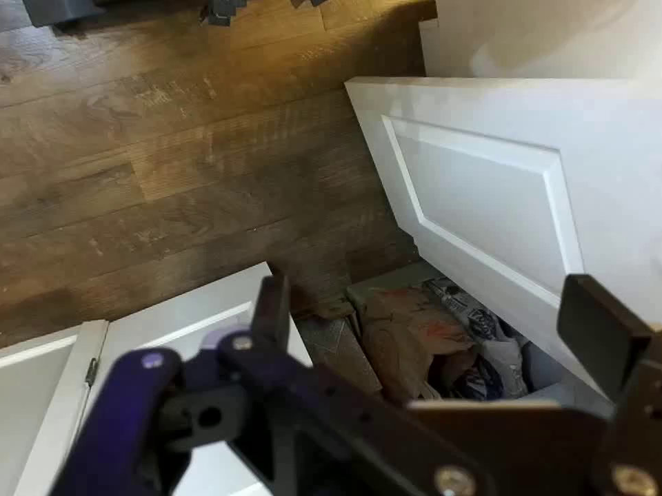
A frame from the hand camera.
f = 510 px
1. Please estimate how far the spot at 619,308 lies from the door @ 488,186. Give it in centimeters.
73.1cm
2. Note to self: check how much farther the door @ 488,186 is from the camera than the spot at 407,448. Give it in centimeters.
75.7cm
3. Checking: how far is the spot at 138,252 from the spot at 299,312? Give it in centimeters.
47.6cm
